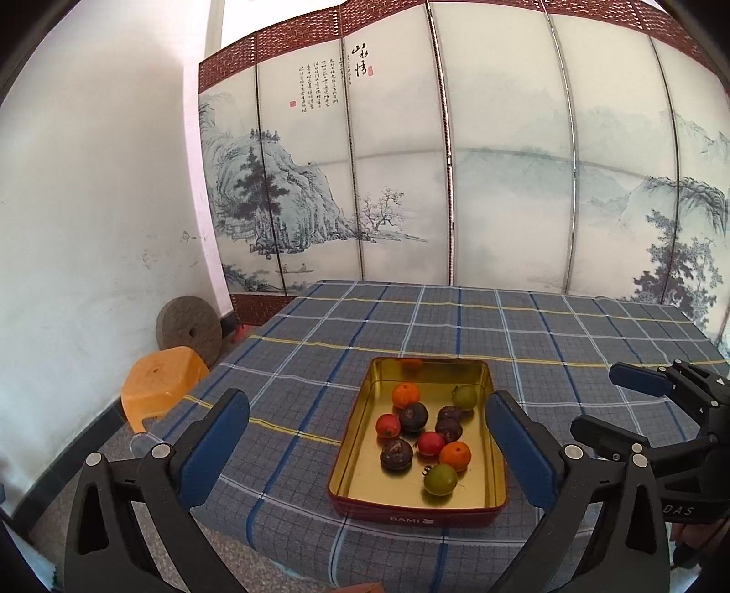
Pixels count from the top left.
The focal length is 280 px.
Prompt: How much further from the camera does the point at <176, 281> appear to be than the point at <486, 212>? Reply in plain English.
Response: My estimate is 51.9 cm.

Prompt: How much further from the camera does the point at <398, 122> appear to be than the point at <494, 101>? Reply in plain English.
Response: My estimate is 22.2 cm.

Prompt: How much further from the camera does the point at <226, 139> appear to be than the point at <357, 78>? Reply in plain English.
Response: My estimate is 30.5 cm.

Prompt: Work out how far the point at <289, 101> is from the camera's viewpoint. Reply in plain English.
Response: Roughly 108.2 cm.

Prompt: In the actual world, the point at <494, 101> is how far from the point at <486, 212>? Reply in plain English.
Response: Somewhere around 43.2 cm.

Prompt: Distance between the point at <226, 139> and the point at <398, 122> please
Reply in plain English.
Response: That's roughly 100.4 cm.

